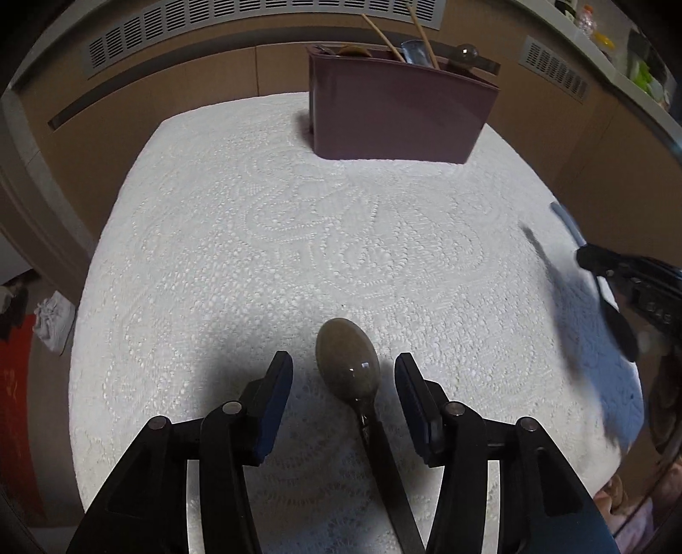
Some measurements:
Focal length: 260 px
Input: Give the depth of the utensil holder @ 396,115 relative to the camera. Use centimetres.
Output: Approx. 19.4 centimetres.
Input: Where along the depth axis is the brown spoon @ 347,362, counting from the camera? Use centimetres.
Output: Approx. 12.2 centimetres.
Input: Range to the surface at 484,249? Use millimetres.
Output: Approx. 192 millimetres.
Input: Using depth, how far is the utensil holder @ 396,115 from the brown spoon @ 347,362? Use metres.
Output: Approx. 0.208 metres.
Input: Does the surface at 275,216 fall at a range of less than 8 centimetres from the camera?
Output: No.
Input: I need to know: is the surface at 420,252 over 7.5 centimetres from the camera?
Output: Yes.
